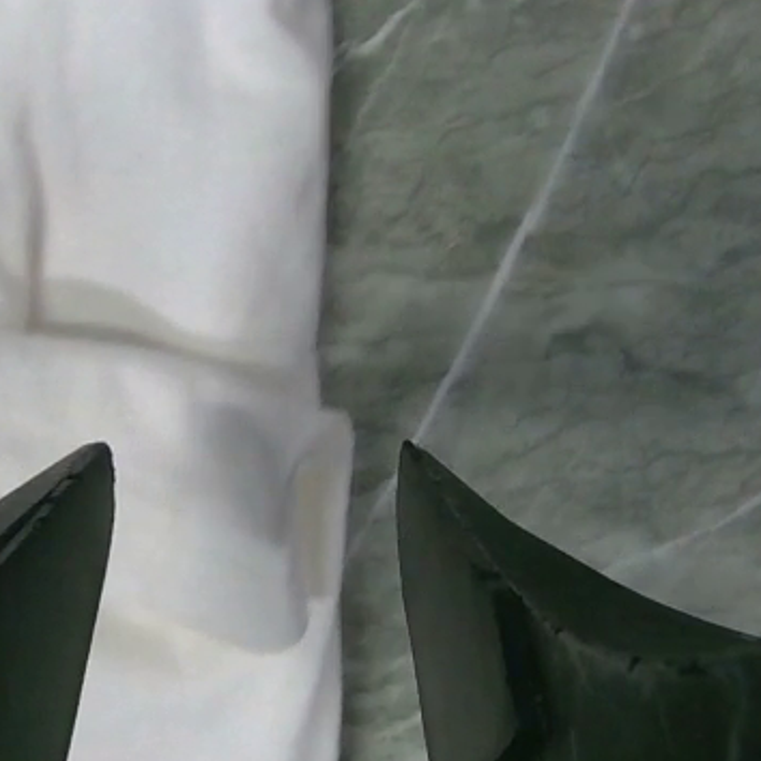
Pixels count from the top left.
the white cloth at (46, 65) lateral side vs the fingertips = Left
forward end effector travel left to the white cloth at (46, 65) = 3.8 in
